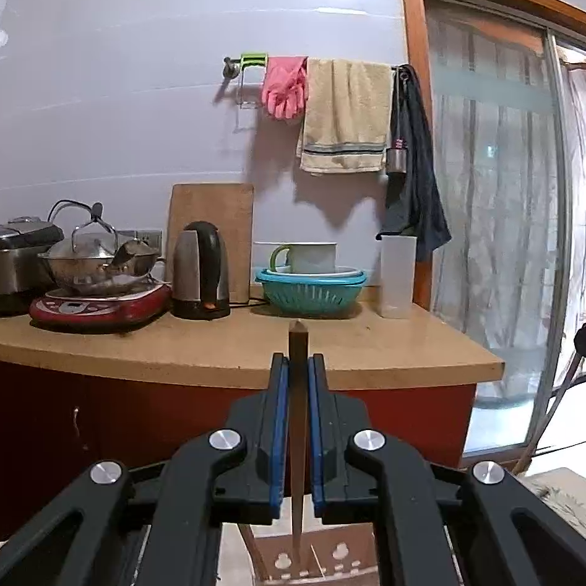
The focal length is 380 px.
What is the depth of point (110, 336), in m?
0.710
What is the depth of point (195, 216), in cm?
110.8
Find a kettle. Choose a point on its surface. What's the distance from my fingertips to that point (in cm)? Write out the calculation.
Where the fingertips would meet: pixel (297, 371), depth ~ 13.1 cm
Kettle: pixel (200, 276), depth ~ 88.0 cm
Forward = object depth - fingertip depth = 88.0 - 13.1 = 74.9 cm
Right of the fingertips ~ -22.9 cm
Down from the fingertips ~ -2.5 cm
Total distance = sqrt(forward**2 + right**2 + down**2) = sqrt(74.9**2 + (-22.9)**2 + (-2.5)**2) = 78.4 cm
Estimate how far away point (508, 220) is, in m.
1.382
